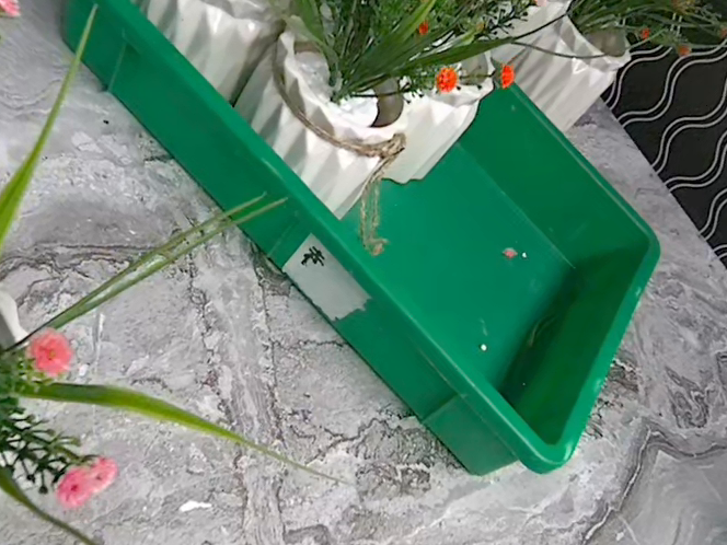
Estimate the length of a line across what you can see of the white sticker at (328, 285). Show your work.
True span: about 4.6 cm
Endpoints: (295, 251), (355, 313)
Span in pixels = sqrt((355 - 295)^2 + (313 - 251)^2) = 86 px
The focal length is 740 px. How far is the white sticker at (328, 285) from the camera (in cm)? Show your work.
Depth = focal length * true span / span in pixels = 740 * 4.6 / 86 = 39.6 cm
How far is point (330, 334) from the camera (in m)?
0.42
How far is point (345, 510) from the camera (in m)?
0.38
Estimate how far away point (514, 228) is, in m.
0.57
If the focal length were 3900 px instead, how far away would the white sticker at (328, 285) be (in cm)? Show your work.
Depth = focal length * true span / span in pixels = 3900 * 4.6 / 86 = 208.6 cm
